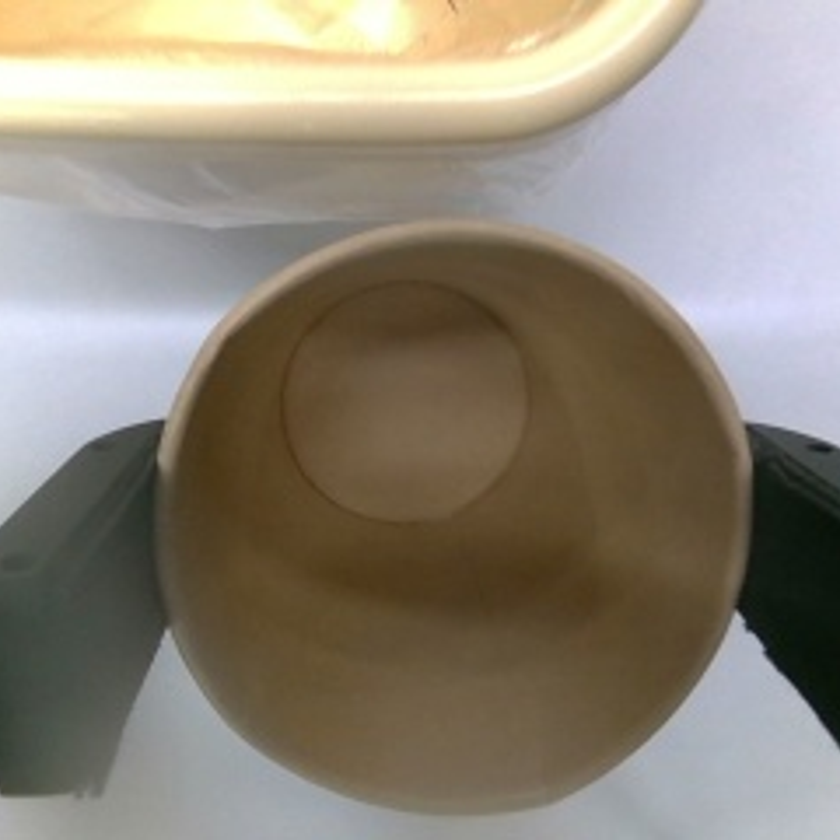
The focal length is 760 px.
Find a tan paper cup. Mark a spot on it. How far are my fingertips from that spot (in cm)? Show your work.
Where the fingertips would meet: pixel (440, 463), depth ~ 11.2 cm
Tan paper cup: pixel (456, 446), depth ~ 18.0 cm
Ahead = object depth - fingertip depth = 18.0 - 11.2 = 6.8 cm
Right of the fingertips ~ 0.9 cm
Down from the fingertips ~ 0.0 cm
Distance = sqrt(ahead**2 + right**2 + down**2) = sqrt(6.8**2 + 0.9**2 + 0.0**2) = 6.9 cm
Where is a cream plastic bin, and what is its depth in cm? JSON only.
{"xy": [208, 113], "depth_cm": 8.7}
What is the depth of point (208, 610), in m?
0.096
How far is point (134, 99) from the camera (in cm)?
8.6
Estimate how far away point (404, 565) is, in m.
0.168
